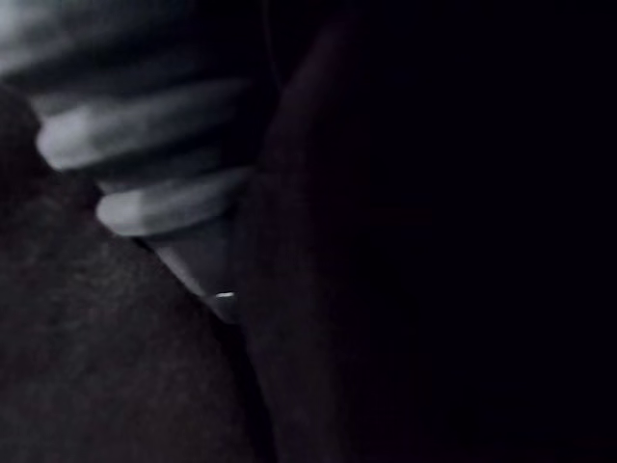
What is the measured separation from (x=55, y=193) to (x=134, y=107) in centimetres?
3.4

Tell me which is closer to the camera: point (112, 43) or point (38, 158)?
point (112, 43)

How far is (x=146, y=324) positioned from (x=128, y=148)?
0.036 metres

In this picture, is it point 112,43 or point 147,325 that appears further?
point 147,325

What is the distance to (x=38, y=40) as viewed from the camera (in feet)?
0.126

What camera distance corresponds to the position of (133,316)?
61 mm

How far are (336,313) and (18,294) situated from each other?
58mm

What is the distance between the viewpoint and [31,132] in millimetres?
65

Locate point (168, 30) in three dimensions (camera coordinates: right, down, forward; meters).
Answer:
(-0.019, -0.031, 0.043)

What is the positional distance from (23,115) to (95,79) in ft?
0.122

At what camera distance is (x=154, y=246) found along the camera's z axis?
0.208ft

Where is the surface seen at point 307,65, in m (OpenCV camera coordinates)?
(0.001, -0.029, 0.049)

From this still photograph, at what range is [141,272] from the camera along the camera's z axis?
65 mm

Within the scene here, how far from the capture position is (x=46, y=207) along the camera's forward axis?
0.062 m

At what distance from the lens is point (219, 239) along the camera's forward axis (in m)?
0.062

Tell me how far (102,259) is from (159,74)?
40 mm

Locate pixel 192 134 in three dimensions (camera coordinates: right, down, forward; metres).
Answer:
(-0.018, -0.018, 0.050)

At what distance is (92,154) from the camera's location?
0.049 meters

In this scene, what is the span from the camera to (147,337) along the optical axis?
6.1 cm
